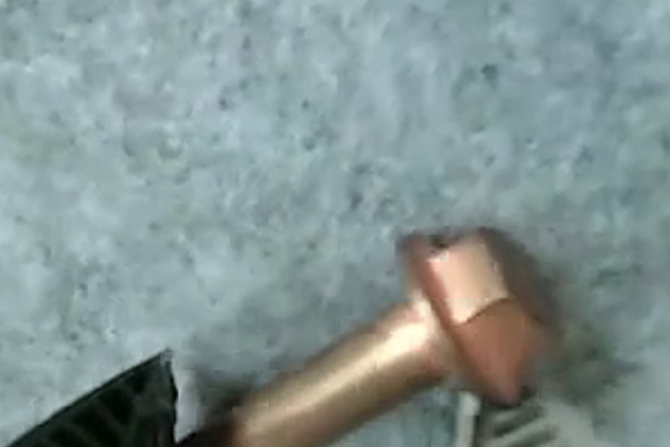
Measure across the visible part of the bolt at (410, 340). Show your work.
Physical size ≈ 4.5 cm
Edge pixels: (187, 434), (541, 286)
Size in the image = sqrt((541 - 187)^2 + (434 - 286)^2) = 384 px
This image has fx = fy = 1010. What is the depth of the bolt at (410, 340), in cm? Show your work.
Distance from the camera = focal length * physical size / size in the image = 1010 * 4.5 / 384 = 11.8 cm
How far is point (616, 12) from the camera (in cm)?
10.4
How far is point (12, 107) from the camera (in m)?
0.11
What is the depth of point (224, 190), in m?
0.11
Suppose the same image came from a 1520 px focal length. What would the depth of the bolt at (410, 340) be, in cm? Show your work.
Distance from the camera = focal length * physical size / size in the image = 1520 * 4.5 / 384 = 17.8 cm
